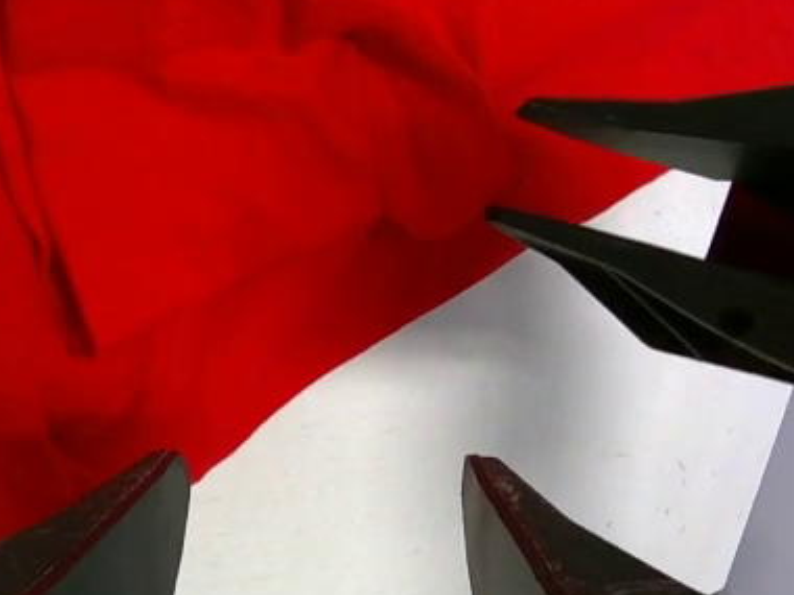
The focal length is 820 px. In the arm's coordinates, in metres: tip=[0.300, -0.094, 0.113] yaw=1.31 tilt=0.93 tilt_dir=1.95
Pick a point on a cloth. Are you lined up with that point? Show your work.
Cloth: pixel (82, 159)
Spot straight below the gripper: (101, 371)
Error right in the image ~ 0.000 m
Error up in the image ~ 0.050 m
Image right, in the arm's axes = (cos(yaw), sin(yaw)) = (cos(1.31), sin(1.31)) = (0.258, 0.966)
Image up, in the arm's axes = (-sin(yaw), cos(yaw)) = (-0.966, 0.258)
Move = error right * image right + error up * image up = 0.000 * (0.258, 0.966) + 0.050 * (-0.966, 0.258) = (-0.048, 0.013) m
Goal = tip + move = (0.300, -0.094) + (-0.048, 0.013) = (0.252, -0.081) m
Length of the move = sqrt((-0.048)**2 + 0.013**2) = 0.050 m
Lined up (within 0.02 m)? 0.050 >= 0.02, so no
